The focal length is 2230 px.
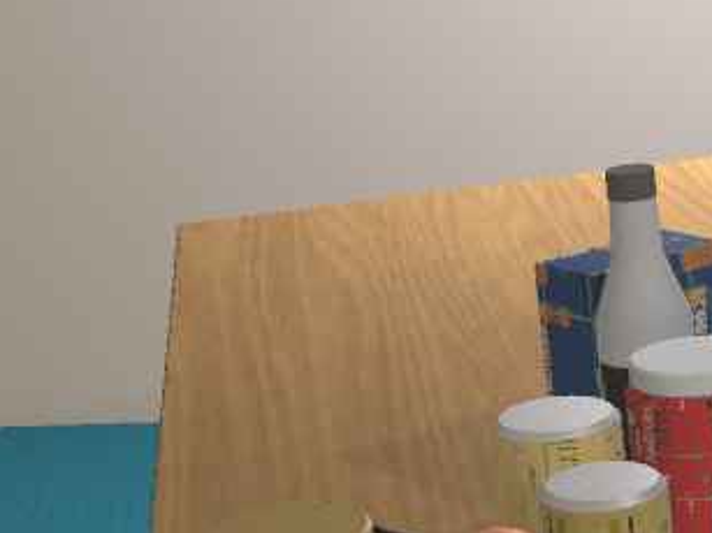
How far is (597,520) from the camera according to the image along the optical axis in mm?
1102

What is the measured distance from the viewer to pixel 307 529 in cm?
106.2

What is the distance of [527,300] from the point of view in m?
1.979

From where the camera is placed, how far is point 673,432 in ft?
4.117

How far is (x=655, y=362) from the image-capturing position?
1275 millimetres
